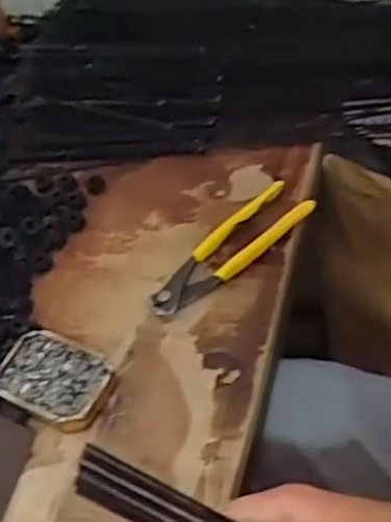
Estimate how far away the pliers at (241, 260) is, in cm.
54.3
